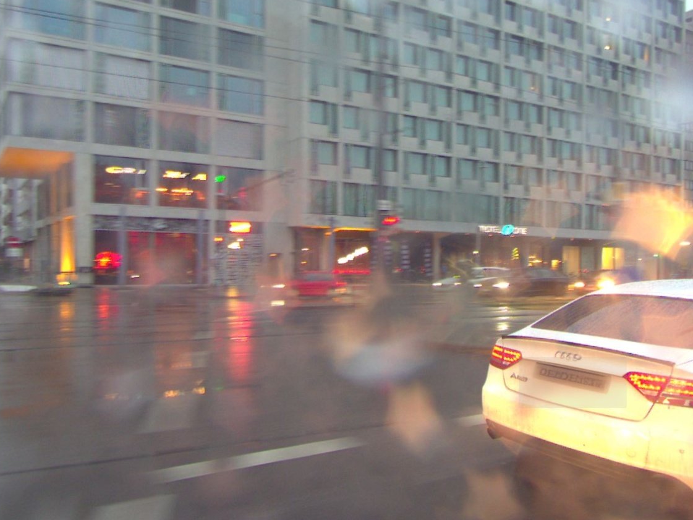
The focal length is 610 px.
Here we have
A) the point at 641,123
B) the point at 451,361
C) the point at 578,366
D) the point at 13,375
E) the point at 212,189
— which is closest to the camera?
the point at 578,366

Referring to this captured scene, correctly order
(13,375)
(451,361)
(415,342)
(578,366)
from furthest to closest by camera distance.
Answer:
1. (13,375)
2. (415,342)
3. (451,361)
4. (578,366)

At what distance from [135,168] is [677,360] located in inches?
1547

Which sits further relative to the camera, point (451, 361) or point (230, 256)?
point (230, 256)

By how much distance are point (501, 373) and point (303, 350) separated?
1179 centimetres

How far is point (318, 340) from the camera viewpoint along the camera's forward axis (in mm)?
15201

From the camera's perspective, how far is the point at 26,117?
31.2 meters

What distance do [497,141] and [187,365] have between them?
51.1m

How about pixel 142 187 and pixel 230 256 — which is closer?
pixel 142 187

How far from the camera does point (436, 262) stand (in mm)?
53830

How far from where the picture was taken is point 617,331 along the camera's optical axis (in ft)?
10.8

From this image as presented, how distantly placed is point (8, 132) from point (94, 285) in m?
10.4

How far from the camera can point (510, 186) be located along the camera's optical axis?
56789 millimetres

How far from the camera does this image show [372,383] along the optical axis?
71.6 feet

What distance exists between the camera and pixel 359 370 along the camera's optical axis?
15.1 metres

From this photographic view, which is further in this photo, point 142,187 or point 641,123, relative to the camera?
point 142,187

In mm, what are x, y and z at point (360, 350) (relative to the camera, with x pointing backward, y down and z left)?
(-15284, 2174, -321)

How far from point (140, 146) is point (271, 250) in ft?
39.3

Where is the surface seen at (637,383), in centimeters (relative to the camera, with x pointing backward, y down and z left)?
(-326, 60, -146)

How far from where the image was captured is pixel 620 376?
10.7 feet

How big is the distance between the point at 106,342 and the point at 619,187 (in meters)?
11.6

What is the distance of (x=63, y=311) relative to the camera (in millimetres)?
30862

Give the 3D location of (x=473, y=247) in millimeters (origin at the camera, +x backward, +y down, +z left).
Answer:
(-44638, -901, -8950)
